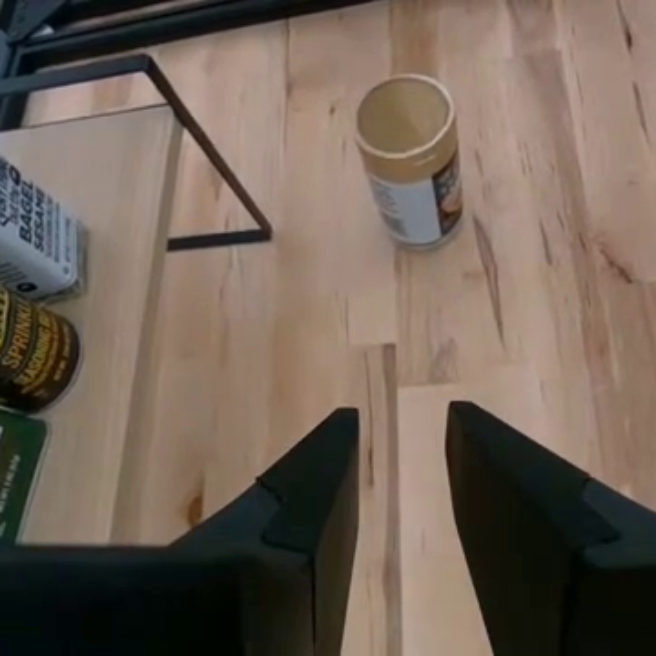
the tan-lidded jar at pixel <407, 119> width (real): 5 cm
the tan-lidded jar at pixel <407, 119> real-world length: 11 cm
